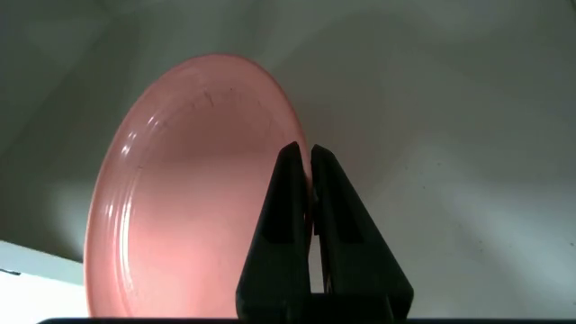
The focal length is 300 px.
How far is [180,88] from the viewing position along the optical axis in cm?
16.4

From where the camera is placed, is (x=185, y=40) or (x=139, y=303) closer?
(x=139, y=303)

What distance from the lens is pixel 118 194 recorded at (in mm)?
179

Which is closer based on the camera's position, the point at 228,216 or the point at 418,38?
the point at 228,216

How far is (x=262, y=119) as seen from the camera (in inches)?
5.60

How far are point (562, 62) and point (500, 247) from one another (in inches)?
4.55

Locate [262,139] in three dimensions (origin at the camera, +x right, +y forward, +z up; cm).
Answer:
(-1.2, 14.4, 1.2)

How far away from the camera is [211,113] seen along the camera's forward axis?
0.159 meters

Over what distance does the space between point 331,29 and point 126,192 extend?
21.5 centimetres

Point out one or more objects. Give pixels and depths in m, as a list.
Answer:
- plate [189,189]: 0.168 m

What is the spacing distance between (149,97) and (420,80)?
17.3 cm

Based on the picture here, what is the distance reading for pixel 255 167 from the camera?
0.148 meters

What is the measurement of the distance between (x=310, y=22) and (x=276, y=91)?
0.624 feet

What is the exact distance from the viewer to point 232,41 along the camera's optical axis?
0.322 meters

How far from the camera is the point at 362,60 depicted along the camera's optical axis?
0.229 metres

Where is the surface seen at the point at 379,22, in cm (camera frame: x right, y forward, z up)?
(7.7, 24.5, 11.9)

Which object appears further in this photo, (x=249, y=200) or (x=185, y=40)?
(x=185, y=40)

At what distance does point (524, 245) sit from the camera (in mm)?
130
